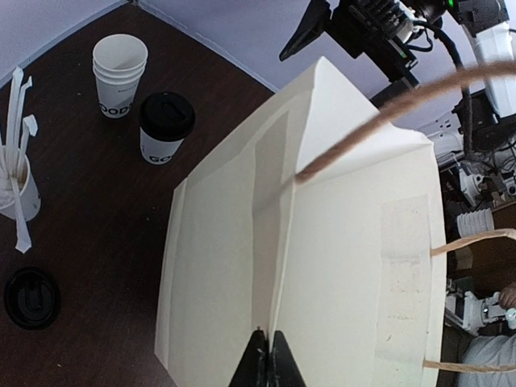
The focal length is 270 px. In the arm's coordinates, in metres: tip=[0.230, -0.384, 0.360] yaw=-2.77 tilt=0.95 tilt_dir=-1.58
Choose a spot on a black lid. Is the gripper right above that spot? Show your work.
Black lid: at (167, 116)
Where the gripper would land: (163, 317)
Offset right in the picture ≈ -0.051 m
Offset up in the picture ≈ 0.268 m
Picture right, in the arm's axes = (cos(yaw), sin(yaw)) = (cos(-2.77), sin(-2.77)) = (-0.932, -0.363)
Picture up, in the arm's axes = (-sin(yaw), cos(yaw)) = (0.363, -0.932)
Move = offset right × picture right + offset up × picture up = -0.051 × (-0.932, -0.363) + 0.268 × (0.363, -0.932) = (0.145, -0.231) m
Target = tip + move = (0.230, -0.384) + (0.145, -0.231) = (0.375, -0.615) m
Distance to move = √(0.145² + (-0.231)²) = 0.273 m
Lined up (within 0.02 m)? 0.273 ≥ 0.02, so no
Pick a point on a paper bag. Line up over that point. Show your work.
Paper bag: at (368, 280)
Where the gripper would land: (163, 317)
Offset right in the picture ≈ 0.131 m
Offset up in the picture ≈ 0.040 m
Picture right, in the arm's axes = (cos(yaw), sin(yaw)) = (cos(-2.77), sin(-2.77)) = (-0.932, -0.363)
Picture up, in the arm's axes = (-sin(yaw), cos(yaw)) = (0.363, -0.932)
Move = offset right × picture right + offset up × picture up = 0.131 × (-0.932, -0.363) + 0.040 × (0.363, -0.932) = (-0.108, -0.085) m
Target = tip + move = (0.230, -0.384) + (-0.108, -0.085) = (0.122, -0.469) m
Distance to move = √((-0.108)² + (-0.085)²) = 0.137 m
Lined up before moving (within 0.02 m)? 0.137 ≥ 0.02, so no
